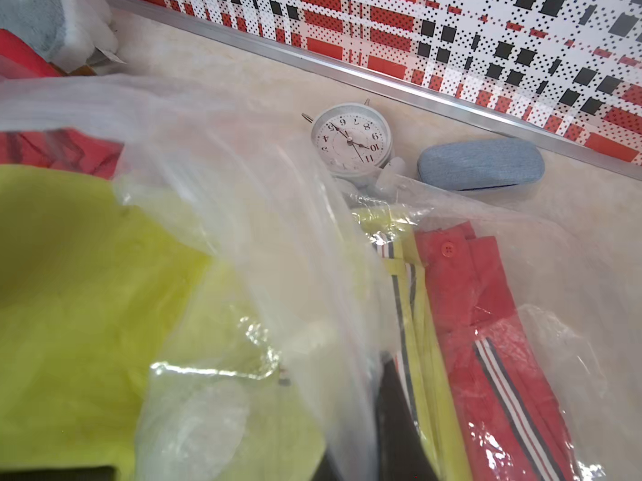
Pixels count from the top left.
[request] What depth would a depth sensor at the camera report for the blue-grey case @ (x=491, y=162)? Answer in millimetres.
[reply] 417 millimetres.
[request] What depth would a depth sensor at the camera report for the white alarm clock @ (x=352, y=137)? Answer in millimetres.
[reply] 388 millimetres.
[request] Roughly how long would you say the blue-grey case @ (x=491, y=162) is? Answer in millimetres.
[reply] I make the blue-grey case @ (x=491, y=162) about 174 millimetres.
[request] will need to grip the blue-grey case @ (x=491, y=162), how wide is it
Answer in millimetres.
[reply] Just about 67 millimetres.
